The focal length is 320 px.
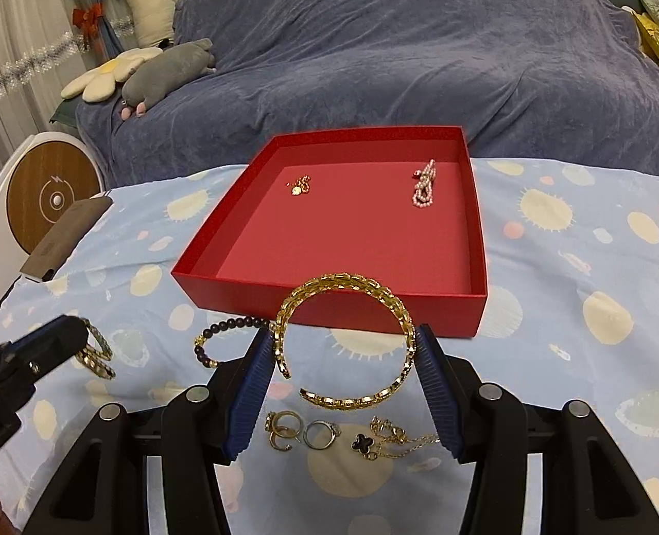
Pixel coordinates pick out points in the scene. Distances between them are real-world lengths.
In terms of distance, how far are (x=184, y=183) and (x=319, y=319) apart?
1.110ft

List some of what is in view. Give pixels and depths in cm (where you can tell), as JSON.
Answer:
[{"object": "black clover bracelet", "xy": [383, 440]}, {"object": "dark bead bracelet", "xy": [226, 335]}, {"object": "wide gold cuff bracelet", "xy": [347, 342]}, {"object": "blue-grey throw", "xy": [393, 44], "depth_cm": 83.5}, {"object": "silver ring", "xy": [319, 431]}]

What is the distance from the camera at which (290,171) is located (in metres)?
0.405

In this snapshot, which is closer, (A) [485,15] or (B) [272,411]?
(B) [272,411]

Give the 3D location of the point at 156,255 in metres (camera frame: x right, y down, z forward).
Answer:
(-0.205, -0.012, 0.337)

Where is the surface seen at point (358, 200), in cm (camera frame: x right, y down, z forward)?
(3.1, -7.2, 33.4)

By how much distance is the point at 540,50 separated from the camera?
2.153ft

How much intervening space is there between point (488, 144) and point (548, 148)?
0.553ft

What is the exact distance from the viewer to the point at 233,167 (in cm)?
44.4

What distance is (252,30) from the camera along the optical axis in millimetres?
1044

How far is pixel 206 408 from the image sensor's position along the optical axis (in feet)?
0.242

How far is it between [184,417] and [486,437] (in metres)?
0.074

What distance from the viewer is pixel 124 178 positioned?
3.337ft

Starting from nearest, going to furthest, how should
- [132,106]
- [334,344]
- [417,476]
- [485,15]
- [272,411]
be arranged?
[417,476] → [272,411] → [334,344] → [485,15] → [132,106]

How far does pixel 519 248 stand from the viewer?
24.1 centimetres

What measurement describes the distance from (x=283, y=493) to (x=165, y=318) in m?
0.194

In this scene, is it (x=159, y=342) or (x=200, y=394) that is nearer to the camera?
(x=200, y=394)

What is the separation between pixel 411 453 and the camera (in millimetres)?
164
